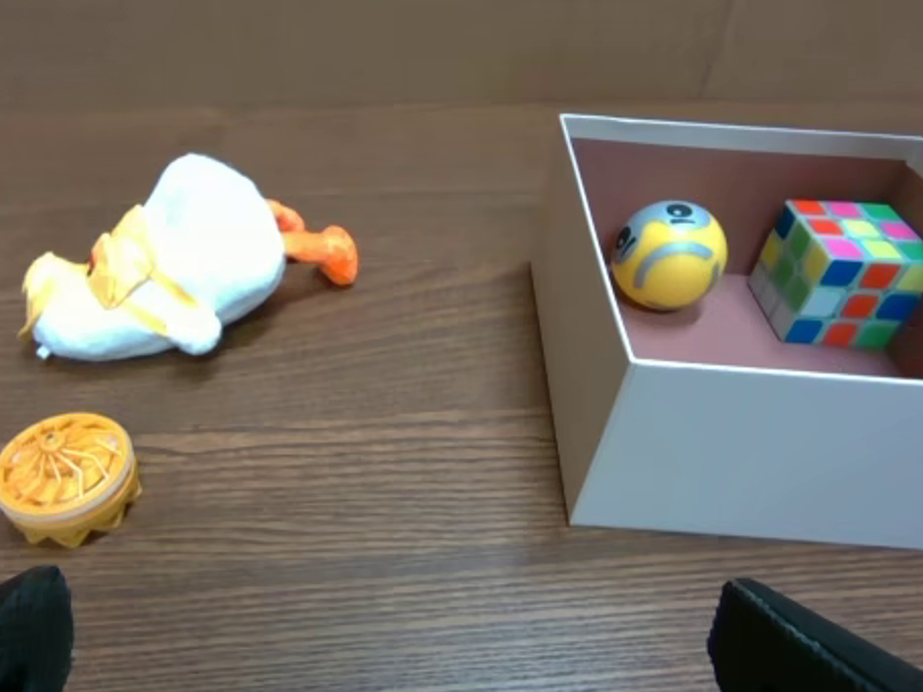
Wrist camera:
- the round toy @ (670, 244) real width (inches): 2
- the duck @ (179, 272) observed depth (inches): 12
- est. distance the round toy @ (670, 244) to the duck @ (179, 272) (inches): 10
- the colourful puzzle cube @ (846, 270) depth estimate (inches): 13
